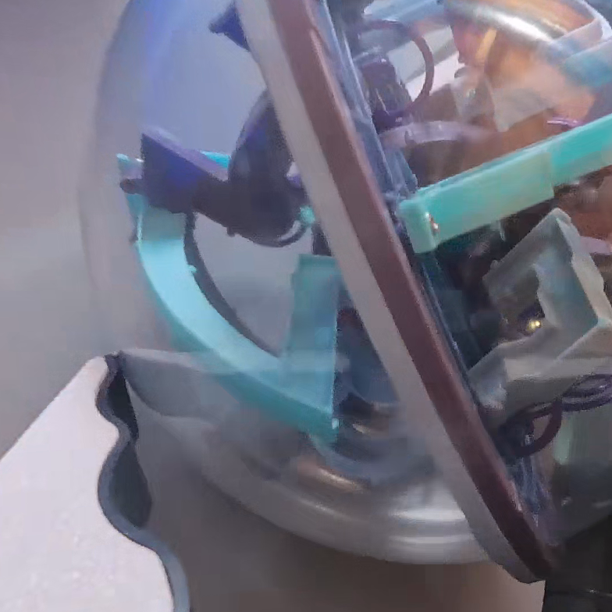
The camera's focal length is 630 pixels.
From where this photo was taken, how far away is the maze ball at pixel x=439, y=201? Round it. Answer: 3 inches
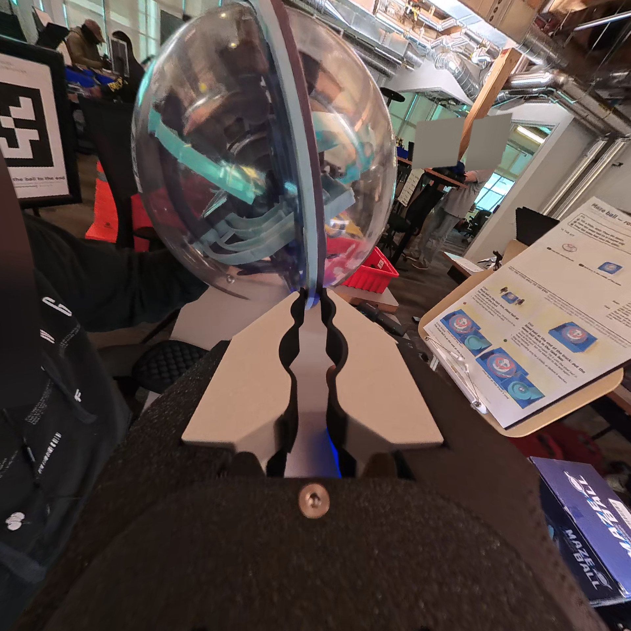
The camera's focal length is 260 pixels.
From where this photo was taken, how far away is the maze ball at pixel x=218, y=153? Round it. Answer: 5 inches
